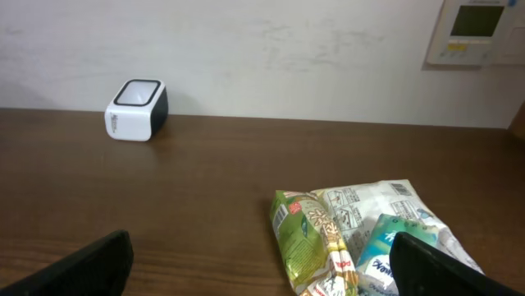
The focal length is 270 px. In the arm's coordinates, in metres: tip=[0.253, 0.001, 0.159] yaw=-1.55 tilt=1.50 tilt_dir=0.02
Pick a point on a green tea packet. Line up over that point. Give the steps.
Green tea packet: at (320, 267)
Spot straight below the gripper: below the image
Offset right in the image ≈ 0.057 m
Offset up in the image ≈ 0.089 m
Image right, in the arm's axes = (cos(yaw), sin(yaw)) = (cos(-1.55), sin(-1.55)) = (0.021, -1.000)
Image up, in the arm's axes = (-sin(yaw), cos(yaw)) = (1.000, 0.021)
Move = offset right · image right + offset up · image up = 0.057 · (0.021, -1.000) + 0.089 · (1.000, 0.021) = (0.090, -0.055) m
New position = tip + move = (0.253, 0.001) + (0.090, -0.055) = (0.343, -0.054) m
Distance to move = √(0.090² + (-0.055)²) = 0.105 m
Lined up already (within 0.02 m)? 0.105 ≥ 0.02, so no
